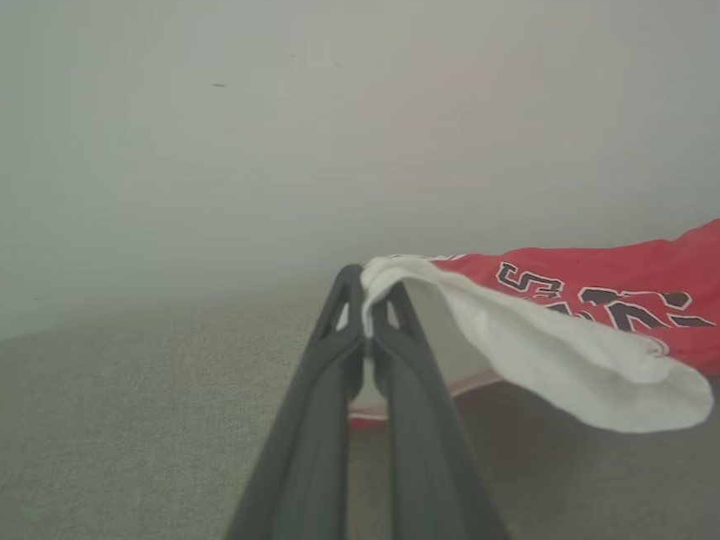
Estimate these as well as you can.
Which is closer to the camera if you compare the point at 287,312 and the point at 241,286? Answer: The point at 287,312, it seems.
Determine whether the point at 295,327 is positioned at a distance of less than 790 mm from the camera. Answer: yes
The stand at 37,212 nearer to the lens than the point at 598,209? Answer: I can't see the stand here.
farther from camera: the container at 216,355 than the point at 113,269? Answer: I can't find the container in this picture.
